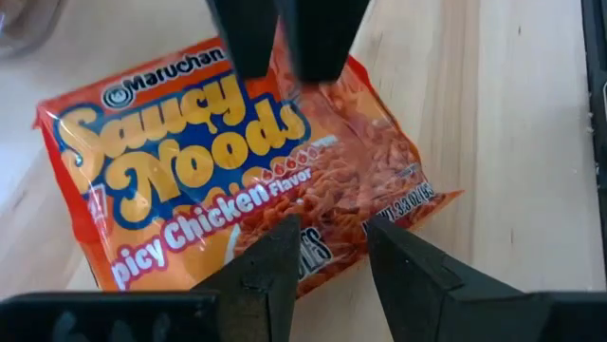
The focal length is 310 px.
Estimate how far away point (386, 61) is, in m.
0.179
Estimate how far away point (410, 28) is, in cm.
18.9
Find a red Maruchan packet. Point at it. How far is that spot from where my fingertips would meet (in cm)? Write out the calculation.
Where the fingertips would meet: pixel (334, 227), depth ≈ 11.0 cm
Red Maruchan packet: pixel (196, 153), depth ≈ 11.0 cm
Forward = object depth - fingertip depth = 11.0 - 11.0 = 0.0 cm
Right of the fingertips ≈ -4.9 cm
Down from the fingertips ≈ -2.6 cm
Straight-line distance = sqrt(forward^2 + right^2 + down^2) = sqrt(0.0^2 + (-4.9)^2 + (-2.6)^2) = 5.5 cm
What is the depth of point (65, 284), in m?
0.127
